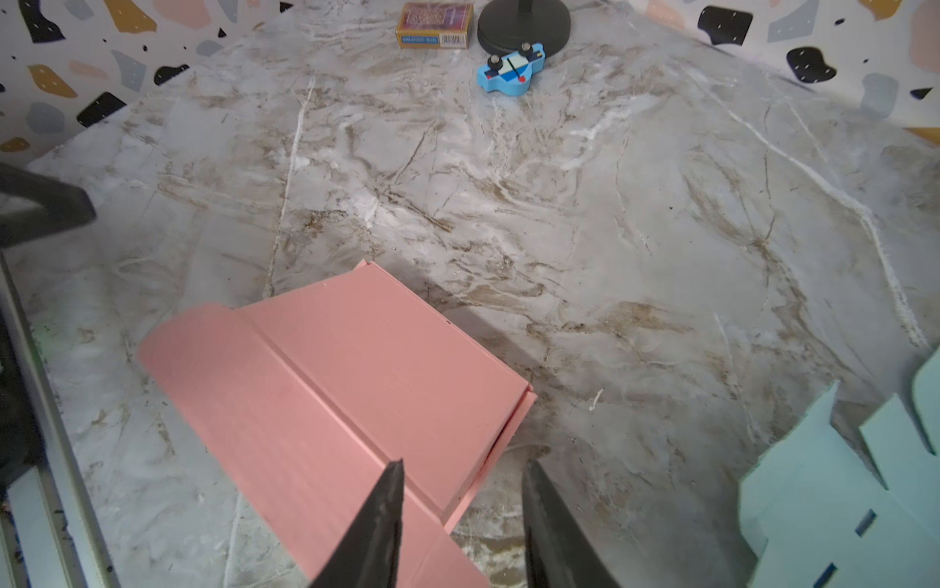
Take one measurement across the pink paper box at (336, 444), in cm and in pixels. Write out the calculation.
True span: about 13.7 cm
Edges: (255, 508), (471, 339)
Span in the image = sqrt((471 - 255)^2 + (508 - 339)^2) = 274 px
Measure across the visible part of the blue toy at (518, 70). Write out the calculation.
True span: about 7.7 cm
Edges: (479, 85), (544, 61)
Span in the image = sqrt((544 - 479)^2 + (85 - 61)^2) = 69 px
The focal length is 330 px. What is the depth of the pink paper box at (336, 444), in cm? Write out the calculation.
Distance = focal length * true span / span in the image = 330 * 13.7 / 274 = 16.5 cm
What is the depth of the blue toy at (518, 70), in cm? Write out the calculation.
Distance = focal length * true span / span in the image = 330 * 7.7 / 69 = 36.8 cm
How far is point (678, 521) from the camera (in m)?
0.208
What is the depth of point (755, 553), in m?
0.199
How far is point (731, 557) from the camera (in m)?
0.199
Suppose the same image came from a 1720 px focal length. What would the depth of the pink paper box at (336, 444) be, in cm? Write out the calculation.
Distance = focal length * true span / span in the image = 1720 * 13.7 / 274 = 86.0 cm
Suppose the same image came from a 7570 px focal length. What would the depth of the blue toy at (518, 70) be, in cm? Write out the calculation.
Distance = focal length * true span / span in the image = 7570 * 7.7 / 69 = 844.8 cm
